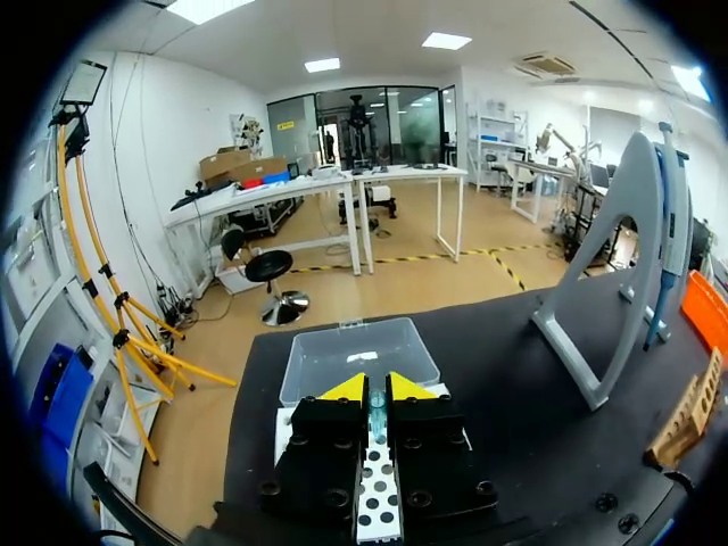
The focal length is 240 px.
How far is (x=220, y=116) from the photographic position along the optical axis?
2.275 metres

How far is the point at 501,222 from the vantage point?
2614 mm

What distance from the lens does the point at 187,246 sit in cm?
184.1

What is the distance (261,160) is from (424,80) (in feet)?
14.277

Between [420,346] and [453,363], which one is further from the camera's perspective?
[453,363]

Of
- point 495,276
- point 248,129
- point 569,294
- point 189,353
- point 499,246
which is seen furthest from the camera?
point 248,129

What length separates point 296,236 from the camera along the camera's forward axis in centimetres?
269.7

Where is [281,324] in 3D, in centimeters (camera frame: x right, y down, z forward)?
(-60.1, 25.3, 144.0)

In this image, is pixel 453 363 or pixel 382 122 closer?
pixel 453 363

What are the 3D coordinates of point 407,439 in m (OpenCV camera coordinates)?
(0.011, 0.053, 0.070)

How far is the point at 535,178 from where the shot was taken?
124.96 inches

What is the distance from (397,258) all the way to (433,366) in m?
1.876

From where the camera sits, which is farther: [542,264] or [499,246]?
[499,246]

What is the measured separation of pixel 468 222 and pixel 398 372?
8.942ft

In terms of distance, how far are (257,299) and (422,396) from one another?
184.9cm

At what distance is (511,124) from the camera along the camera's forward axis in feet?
11.161

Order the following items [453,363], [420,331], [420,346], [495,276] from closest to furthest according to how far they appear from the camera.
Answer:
[420,346]
[453,363]
[420,331]
[495,276]

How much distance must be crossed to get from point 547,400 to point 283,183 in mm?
1731

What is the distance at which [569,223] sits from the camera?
2.073 metres

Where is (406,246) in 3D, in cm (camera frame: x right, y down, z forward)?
(28.3, -36.1, 222.3)

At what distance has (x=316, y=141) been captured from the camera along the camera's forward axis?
184.72 inches

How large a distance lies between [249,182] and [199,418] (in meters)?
1.607

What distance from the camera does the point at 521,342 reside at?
26.3 cm
